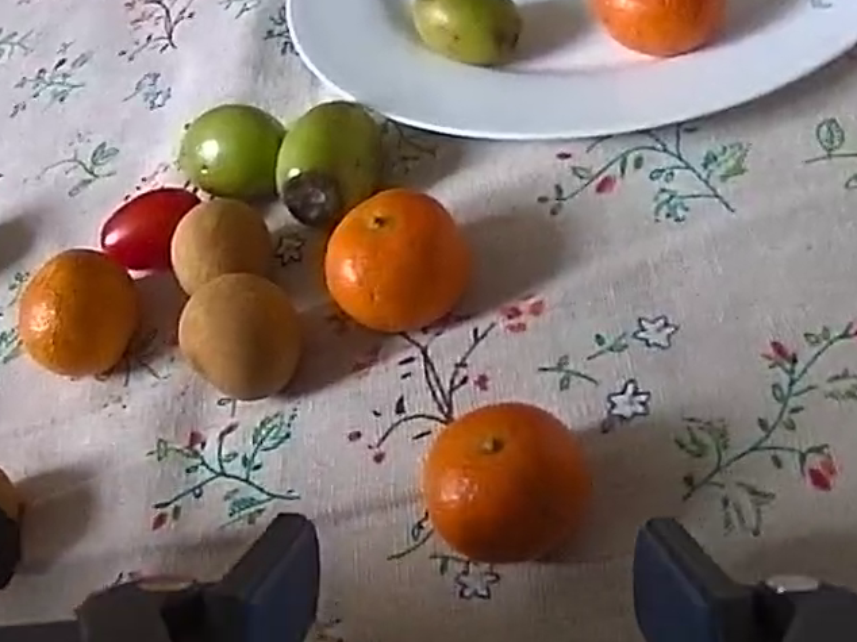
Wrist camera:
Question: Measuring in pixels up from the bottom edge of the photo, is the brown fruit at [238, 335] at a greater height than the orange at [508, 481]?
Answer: yes

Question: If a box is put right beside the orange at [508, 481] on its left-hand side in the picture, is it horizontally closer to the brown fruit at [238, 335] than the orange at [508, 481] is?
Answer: yes

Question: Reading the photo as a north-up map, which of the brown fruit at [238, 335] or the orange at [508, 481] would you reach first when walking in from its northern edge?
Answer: the brown fruit

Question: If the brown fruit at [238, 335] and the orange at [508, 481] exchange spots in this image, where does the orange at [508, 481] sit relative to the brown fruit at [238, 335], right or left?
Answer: left

